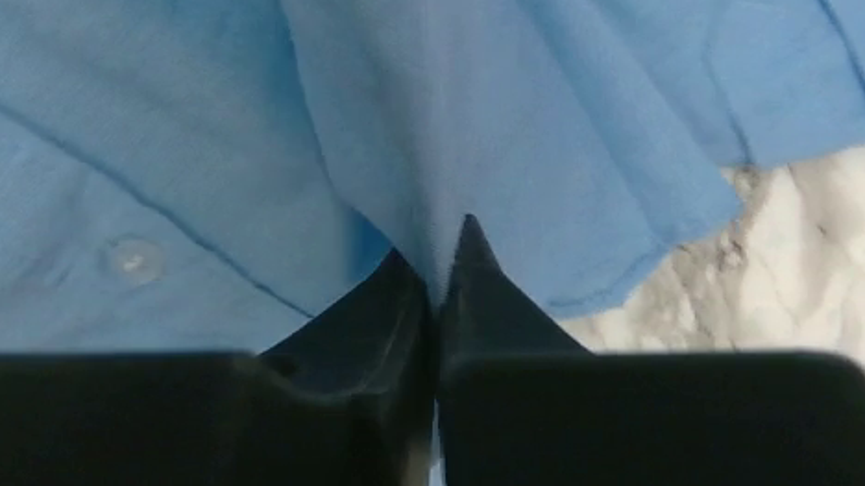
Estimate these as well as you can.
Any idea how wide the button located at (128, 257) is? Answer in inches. 0.5
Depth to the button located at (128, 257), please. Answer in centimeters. 18.6
